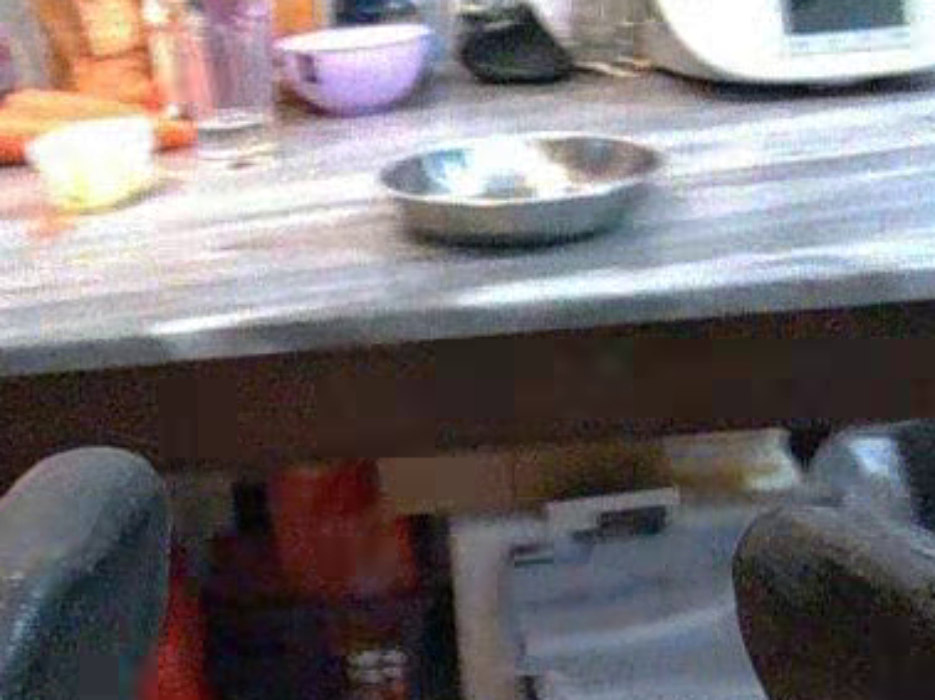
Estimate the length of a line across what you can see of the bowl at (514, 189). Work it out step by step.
Real size ~ 14.2 cm
Endpoints: (387, 189), (646, 189)
Size in the image = 646 - 387 = 259 px
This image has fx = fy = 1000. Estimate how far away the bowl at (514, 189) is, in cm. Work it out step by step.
Depth = focal length * real size / size in the image = 1000 * 14.2 / 259 = 54.8 cm
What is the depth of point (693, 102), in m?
0.806
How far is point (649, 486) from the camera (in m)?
1.059
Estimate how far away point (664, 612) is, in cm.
94.5
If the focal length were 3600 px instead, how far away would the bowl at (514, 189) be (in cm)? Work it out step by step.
Depth = focal length * real size / size in the image = 3600 * 14.2 / 259 = 197.4 cm
